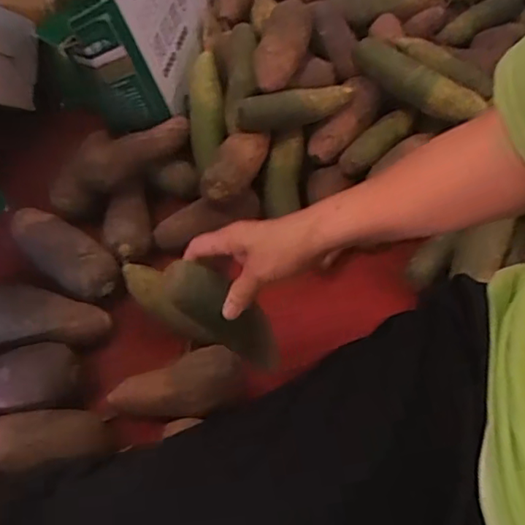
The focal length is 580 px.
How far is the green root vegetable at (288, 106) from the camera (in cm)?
79.7
